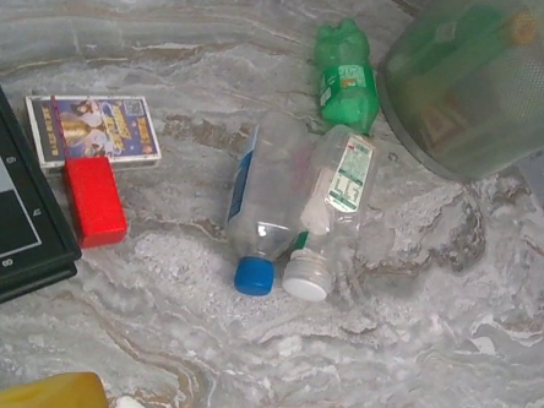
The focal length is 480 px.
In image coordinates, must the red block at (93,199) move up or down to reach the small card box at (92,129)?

Up

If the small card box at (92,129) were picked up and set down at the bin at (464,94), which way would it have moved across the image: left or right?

Right

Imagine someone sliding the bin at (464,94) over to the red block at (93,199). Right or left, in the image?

Left

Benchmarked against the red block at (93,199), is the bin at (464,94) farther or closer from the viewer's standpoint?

Farther

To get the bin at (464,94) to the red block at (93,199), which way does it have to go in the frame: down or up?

Down

